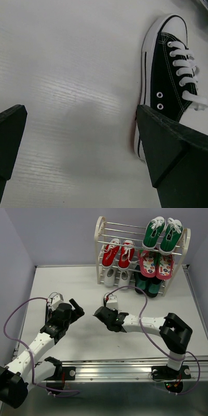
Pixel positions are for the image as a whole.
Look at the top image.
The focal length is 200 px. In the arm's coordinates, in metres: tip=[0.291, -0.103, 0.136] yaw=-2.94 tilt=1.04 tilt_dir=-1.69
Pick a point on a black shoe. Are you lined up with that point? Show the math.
Black shoe: pixel (170, 78)
Spot straight below the gripper: (36, 105)
Gap right in the picture ≈ 0.182 m
Gap up in the picture ≈ 0.038 m
Picture right, in the arm's axes = (cos(yaw), sin(yaw)) = (cos(-2.94), sin(-2.94)) = (-0.980, -0.200)
Picture up, in the arm's axes = (-sin(yaw), cos(yaw)) = (0.200, -0.980)
Move = gap right · picture right + gap up · picture up = 0.182 · (-0.980, -0.200) + 0.038 · (0.200, -0.980) = (-0.171, -0.074) m
Target = tip + move = (0.291, -0.103) + (-0.171, -0.074) = (0.120, -0.177) m
Distance to move = √((-0.171)² + (-0.074)²) = 0.186 m
Lined up (within 0.02 m)? 0.186 ≥ 0.02, so no
